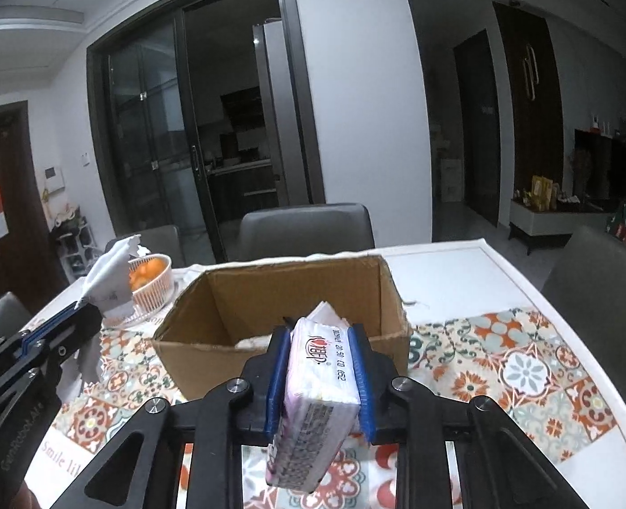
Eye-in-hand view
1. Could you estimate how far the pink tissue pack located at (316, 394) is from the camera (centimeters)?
7.6 cm
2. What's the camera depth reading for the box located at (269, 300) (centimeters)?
35.4 cm
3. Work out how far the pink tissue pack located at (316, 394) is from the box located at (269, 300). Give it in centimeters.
28.5 cm
